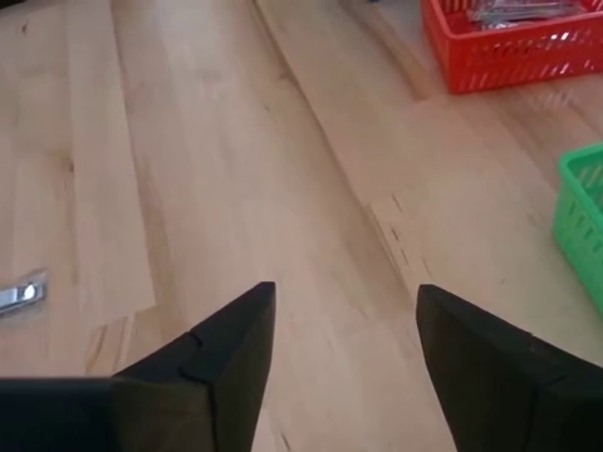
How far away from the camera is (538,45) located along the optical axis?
25.7 centimetres

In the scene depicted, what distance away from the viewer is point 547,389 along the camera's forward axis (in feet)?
0.184

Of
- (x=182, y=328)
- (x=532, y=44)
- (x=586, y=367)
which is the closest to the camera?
(x=586, y=367)

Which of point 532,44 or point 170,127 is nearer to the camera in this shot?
point 532,44

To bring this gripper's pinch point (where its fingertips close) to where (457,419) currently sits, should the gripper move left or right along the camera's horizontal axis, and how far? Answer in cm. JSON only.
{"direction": "right", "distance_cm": 1.8}

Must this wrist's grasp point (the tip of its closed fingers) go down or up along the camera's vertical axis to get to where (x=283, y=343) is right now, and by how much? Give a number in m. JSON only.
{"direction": "down", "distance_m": 0.045}

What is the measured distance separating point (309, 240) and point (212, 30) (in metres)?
0.240

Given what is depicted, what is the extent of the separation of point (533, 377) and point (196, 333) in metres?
0.056

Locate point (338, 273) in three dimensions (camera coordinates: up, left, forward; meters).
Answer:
(-0.027, -0.022, 0.238)

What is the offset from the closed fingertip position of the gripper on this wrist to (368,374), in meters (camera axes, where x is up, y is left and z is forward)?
(-0.057, -0.020, 0.099)

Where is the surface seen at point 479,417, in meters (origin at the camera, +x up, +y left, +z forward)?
(-0.035, -0.033, 0.073)

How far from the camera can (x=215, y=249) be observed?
259 millimetres

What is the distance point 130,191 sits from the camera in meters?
0.294

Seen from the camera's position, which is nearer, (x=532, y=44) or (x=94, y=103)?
(x=532, y=44)

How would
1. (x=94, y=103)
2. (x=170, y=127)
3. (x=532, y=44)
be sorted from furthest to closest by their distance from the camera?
(x=94, y=103)
(x=170, y=127)
(x=532, y=44)

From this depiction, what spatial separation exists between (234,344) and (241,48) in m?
0.337

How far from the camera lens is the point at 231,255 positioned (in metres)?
0.255

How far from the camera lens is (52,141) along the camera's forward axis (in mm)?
333

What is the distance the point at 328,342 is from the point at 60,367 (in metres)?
0.154

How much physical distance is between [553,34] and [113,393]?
307 mm

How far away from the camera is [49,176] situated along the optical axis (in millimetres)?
314

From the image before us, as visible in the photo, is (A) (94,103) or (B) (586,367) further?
(A) (94,103)

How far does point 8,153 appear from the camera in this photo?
0.334m

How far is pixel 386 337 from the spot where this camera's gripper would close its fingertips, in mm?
118

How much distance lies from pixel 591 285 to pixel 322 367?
0.468ft

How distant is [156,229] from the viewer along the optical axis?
274 mm

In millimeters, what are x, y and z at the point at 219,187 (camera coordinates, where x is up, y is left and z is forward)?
(26, 56, 283)
